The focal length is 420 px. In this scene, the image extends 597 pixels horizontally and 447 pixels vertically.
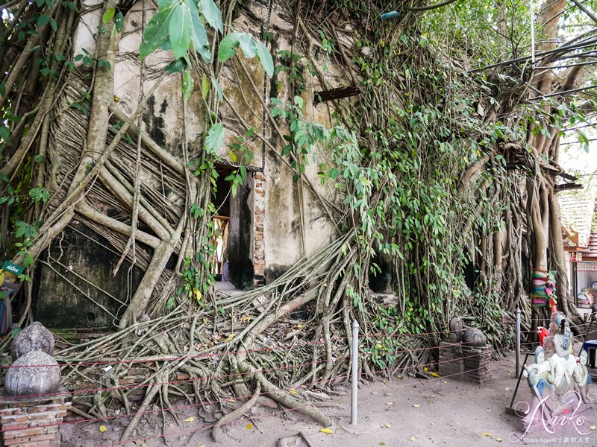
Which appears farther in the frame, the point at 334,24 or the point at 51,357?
the point at 334,24

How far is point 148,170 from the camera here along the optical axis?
13.0ft

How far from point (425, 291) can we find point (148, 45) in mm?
4759

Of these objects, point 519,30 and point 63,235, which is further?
point 519,30

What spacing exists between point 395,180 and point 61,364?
3794 mm

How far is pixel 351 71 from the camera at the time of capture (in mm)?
5469

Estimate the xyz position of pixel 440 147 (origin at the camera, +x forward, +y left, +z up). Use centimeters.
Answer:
(534, -182, 97)

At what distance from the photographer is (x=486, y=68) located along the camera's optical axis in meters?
6.02

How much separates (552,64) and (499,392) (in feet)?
17.6

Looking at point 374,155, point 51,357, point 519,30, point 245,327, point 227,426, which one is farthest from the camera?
point 519,30

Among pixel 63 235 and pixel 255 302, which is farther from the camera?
pixel 255 302

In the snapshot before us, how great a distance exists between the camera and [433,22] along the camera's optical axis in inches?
240

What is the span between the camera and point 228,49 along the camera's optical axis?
181cm

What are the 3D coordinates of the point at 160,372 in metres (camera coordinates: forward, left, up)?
(3.37, 1.12, -1.21)

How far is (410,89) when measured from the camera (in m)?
5.86

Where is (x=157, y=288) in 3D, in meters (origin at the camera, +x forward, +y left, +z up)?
(3.84, 1.30, -0.60)

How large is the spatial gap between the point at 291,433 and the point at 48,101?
345 cm

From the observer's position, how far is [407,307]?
17.7 ft

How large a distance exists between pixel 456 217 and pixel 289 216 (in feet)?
8.23

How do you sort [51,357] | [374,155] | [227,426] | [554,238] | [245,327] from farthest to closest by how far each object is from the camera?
1. [554,238]
2. [374,155]
3. [245,327]
4. [227,426]
5. [51,357]

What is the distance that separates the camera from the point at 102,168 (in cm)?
365

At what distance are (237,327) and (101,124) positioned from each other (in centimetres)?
226

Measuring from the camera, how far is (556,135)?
7621 millimetres
